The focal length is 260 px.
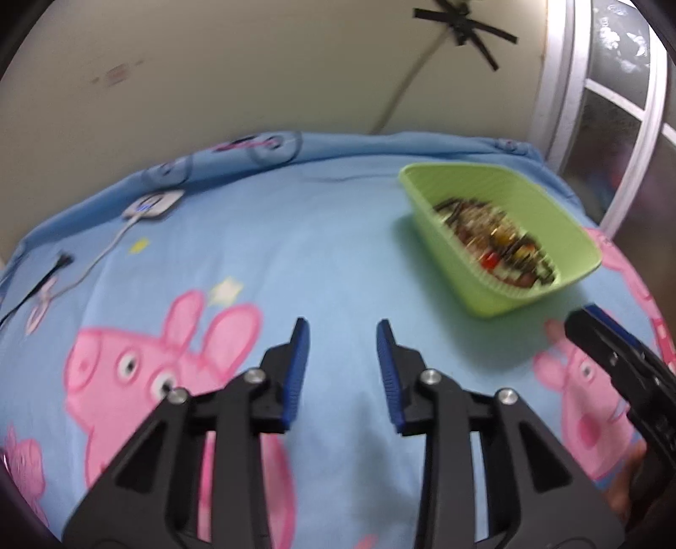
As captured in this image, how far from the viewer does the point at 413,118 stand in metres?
0.352

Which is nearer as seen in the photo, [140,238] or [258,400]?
[258,400]

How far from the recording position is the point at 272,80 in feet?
0.866

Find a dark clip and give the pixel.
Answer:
[64,259]

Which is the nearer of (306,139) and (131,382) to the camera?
(131,382)

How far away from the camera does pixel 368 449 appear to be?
11.8cm

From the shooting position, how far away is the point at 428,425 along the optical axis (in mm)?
64

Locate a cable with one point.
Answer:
(95, 266)

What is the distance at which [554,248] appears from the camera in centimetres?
20.6

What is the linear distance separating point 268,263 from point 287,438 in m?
0.139

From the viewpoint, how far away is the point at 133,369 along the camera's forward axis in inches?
5.48

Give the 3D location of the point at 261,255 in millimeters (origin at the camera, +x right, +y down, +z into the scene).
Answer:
(-70, -11, 220)

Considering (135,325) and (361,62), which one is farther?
(361,62)

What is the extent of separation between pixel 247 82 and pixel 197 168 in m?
0.131

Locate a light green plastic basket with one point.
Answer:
(579, 249)

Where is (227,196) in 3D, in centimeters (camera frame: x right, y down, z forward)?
(-13.8, -8.7, 28.7)

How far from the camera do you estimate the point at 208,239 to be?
23.6 centimetres

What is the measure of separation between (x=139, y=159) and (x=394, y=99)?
1.261 feet

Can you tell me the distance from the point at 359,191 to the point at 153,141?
295 millimetres

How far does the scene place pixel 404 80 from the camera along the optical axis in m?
0.303
